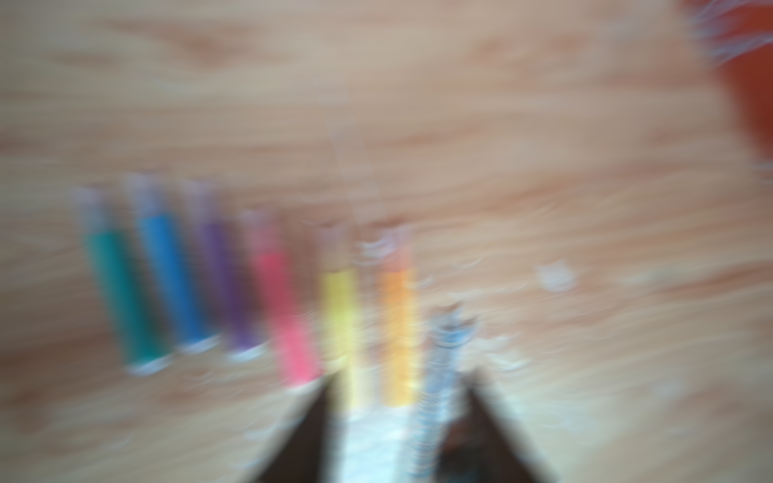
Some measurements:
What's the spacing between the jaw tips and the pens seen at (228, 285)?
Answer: about 162 mm
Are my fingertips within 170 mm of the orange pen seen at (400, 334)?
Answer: yes
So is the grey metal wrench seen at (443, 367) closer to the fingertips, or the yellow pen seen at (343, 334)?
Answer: the yellow pen
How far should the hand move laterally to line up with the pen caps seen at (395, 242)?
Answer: 5 mm right
